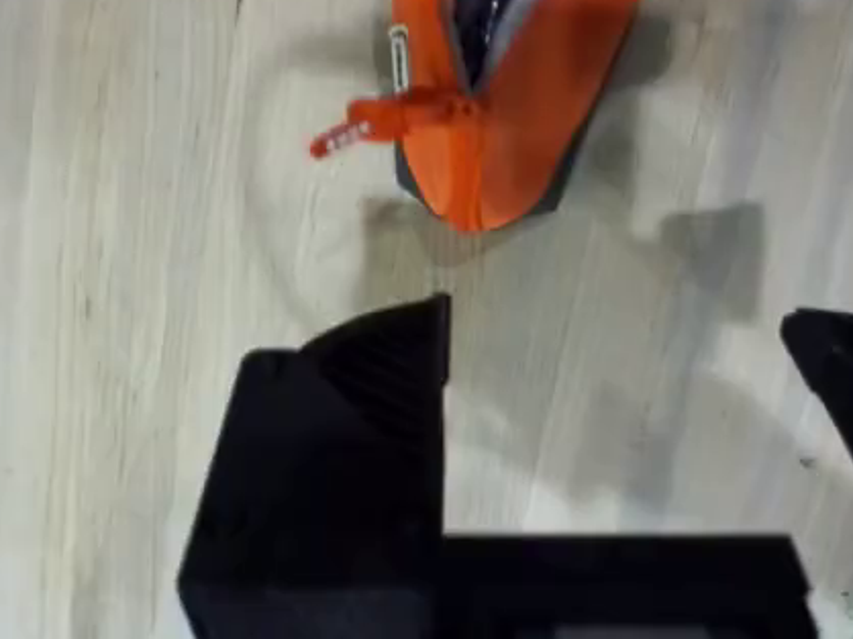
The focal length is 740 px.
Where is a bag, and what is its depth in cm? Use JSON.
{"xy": [513, 50], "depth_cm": 25.6}
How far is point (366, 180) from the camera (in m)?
0.356
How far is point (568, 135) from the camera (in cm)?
31.2
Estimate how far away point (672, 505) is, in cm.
37.6
